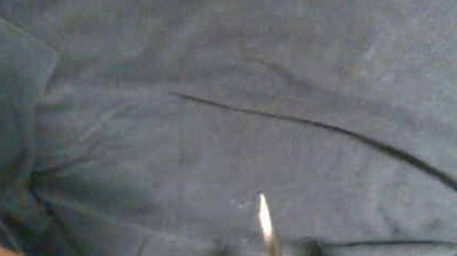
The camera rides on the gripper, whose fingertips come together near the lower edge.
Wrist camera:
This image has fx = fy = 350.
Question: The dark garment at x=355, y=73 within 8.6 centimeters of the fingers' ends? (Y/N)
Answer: N.

